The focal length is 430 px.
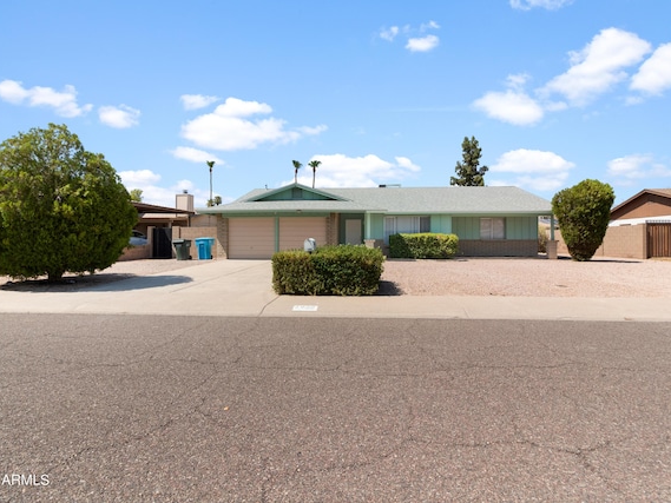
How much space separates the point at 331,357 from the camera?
5325 mm

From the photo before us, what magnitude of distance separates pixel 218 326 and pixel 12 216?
8130mm

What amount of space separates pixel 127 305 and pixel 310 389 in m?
6.62

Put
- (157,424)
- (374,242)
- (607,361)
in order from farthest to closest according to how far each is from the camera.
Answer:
(374,242), (607,361), (157,424)

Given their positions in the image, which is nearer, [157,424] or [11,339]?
[157,424]

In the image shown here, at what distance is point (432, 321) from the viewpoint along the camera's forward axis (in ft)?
25.4

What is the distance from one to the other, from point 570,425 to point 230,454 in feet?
8.65

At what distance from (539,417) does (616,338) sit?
3.70 m

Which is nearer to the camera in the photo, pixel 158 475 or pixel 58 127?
pixel 158 475

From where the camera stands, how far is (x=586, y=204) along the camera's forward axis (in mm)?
19822

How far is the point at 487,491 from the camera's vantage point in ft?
8.34

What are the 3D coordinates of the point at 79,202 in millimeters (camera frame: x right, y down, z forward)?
(-7019, -1357, 11907)

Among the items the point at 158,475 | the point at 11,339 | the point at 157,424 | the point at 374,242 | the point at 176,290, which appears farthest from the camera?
the point at 374,242

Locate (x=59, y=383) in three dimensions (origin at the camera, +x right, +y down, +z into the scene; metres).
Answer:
(-2.80, 1.34, 4.41)

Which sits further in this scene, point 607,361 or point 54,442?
point 607,361

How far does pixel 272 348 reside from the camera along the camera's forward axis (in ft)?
19.0

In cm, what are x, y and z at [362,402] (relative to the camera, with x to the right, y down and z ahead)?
(25, 137, 389)

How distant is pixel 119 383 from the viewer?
4409 mm

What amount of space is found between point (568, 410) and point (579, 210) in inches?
745

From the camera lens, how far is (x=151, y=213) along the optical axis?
111ft

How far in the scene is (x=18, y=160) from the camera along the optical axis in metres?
11.9

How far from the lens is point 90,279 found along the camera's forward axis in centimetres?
1395

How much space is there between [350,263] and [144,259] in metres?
16.9
